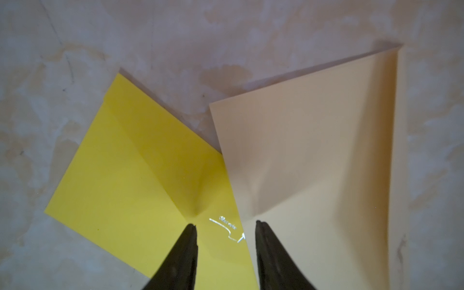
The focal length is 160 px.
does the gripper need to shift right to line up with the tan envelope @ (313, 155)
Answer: yes
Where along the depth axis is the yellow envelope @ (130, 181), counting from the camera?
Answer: Its depth is about 0.111 m.
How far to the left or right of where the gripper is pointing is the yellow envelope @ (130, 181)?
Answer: It's 0.066 m to the left.
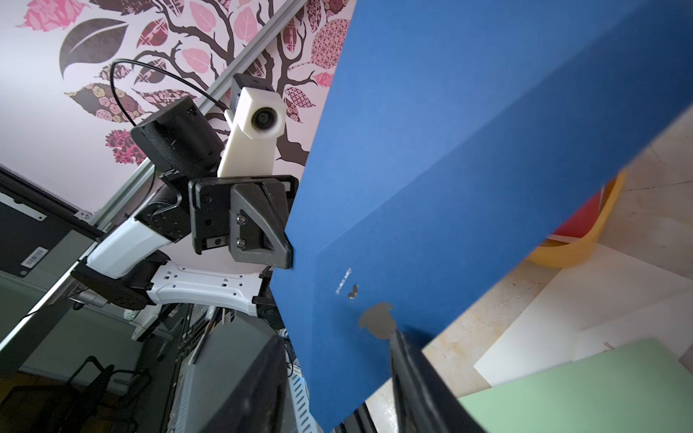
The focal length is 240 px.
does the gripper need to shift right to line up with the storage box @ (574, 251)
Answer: yes
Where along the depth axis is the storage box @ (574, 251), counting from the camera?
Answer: Its depth is about 0.285 m.
